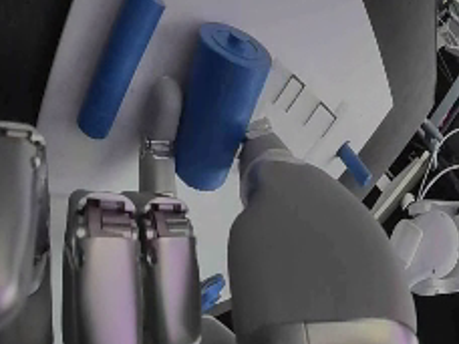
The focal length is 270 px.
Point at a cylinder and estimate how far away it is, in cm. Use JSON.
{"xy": [230, 69], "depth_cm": 9.6}
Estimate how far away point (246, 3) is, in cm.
11.6
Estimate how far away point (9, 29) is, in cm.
7.8
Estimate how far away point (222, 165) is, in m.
0.119
